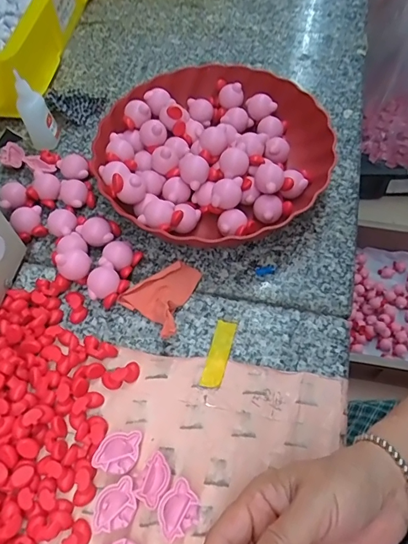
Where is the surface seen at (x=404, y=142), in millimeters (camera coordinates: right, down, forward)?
(698, -451, 1501)

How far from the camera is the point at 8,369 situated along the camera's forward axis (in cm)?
34.1

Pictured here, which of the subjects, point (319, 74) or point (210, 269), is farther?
point (319, 74)

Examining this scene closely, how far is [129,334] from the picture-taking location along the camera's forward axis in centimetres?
38.8

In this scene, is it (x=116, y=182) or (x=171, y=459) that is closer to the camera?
(x=171, y=459)

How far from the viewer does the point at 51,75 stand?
1.954 feet

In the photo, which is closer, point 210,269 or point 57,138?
point 210,269

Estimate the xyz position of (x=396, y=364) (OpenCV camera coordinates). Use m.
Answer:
(0.448, 0.215, 1.002)

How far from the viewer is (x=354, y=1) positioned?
2.256 feet

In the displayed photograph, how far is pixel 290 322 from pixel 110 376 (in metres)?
0.162

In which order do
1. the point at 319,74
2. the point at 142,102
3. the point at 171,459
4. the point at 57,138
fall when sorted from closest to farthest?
the point at 171,459
the point at 142,102
the point at 57,138
the point at 319,74

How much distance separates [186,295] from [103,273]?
7.8cm

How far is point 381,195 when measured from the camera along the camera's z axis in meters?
1.402

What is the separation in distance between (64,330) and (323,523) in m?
0.251

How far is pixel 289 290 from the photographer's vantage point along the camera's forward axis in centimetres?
41.0

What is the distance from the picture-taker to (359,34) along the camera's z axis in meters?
0.631

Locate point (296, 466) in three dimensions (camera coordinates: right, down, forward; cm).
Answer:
(6.1, 12.9, 28.6)

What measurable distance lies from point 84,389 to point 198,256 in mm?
167

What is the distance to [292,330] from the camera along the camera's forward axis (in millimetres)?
380

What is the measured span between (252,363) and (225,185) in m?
0.171

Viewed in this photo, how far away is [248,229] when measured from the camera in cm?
42.4

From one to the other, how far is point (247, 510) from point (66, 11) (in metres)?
0.691

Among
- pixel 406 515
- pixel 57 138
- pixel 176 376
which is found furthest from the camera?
pixel 57 138
